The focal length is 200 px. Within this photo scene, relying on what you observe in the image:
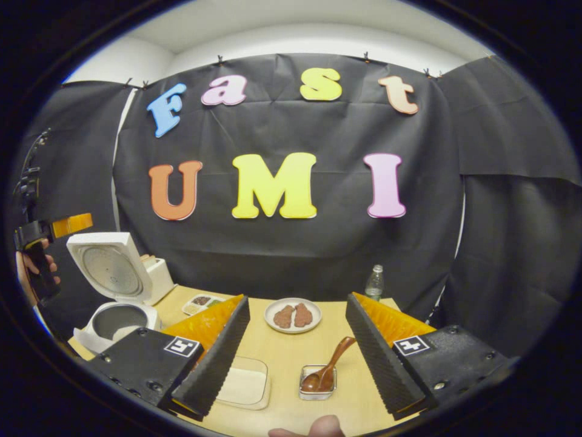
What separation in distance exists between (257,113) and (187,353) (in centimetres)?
95.9

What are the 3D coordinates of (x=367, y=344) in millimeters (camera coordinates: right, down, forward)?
(44, 83, 85)

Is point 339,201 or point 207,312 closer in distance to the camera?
point 207,312

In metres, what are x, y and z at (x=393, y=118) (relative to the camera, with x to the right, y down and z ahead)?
(0.502, -0.569, 0.747)

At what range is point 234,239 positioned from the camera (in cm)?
82.3

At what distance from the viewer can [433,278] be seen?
739 millimetres

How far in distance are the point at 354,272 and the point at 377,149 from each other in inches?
24.62

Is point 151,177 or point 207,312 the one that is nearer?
point 207,312

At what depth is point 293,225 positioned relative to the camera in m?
0.809

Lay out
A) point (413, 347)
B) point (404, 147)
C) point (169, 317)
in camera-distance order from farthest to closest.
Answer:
point (404, 147)
point (169, 317)
point (413, 347)

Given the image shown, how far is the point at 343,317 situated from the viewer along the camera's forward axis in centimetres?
58.7

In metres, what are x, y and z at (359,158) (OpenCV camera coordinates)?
(0.295, -0.300, 0.779)

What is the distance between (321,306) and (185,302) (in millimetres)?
557

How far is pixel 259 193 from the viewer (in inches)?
32.39

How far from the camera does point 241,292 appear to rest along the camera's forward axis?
0.827m

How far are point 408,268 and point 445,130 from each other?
86.6 cm

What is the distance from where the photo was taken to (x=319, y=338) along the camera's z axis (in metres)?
0.485

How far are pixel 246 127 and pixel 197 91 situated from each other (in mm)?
413

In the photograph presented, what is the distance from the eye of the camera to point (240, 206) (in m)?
0.825

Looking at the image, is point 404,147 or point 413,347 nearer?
point 413,347

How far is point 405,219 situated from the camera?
0.749 meters

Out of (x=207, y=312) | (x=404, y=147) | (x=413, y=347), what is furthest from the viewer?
(x=404, y=147)

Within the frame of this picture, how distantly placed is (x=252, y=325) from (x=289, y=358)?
19.8 centimetres
